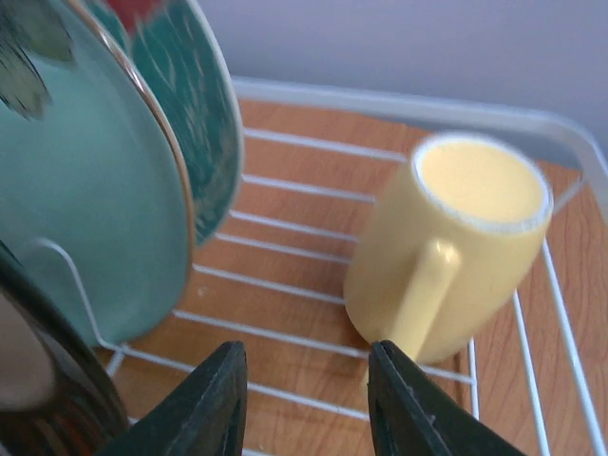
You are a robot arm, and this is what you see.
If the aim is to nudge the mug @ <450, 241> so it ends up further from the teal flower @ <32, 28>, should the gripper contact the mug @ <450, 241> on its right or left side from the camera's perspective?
left
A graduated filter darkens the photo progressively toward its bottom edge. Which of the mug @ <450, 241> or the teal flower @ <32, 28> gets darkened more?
the mug
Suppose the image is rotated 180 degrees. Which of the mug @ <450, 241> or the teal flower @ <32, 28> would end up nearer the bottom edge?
the teal flower
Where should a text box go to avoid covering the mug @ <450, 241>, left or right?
left
